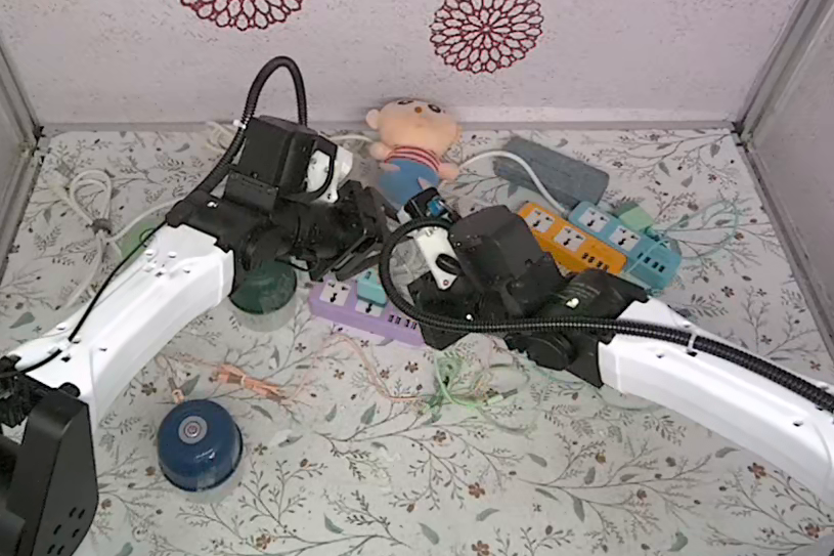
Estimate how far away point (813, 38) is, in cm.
111.5
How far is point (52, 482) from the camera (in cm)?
44.6
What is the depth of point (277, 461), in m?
0.897
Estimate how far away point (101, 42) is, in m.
1.148
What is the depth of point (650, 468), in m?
0.889
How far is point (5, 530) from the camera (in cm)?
46.0
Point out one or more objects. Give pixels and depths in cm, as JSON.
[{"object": "teal power strip", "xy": [653, 260], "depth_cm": 104.3}]
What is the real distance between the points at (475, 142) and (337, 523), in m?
0.623
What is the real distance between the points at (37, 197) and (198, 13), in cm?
37.1
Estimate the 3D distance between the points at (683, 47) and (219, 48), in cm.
71.3
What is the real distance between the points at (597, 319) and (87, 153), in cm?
89.9
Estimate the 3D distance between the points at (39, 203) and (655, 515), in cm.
93.1
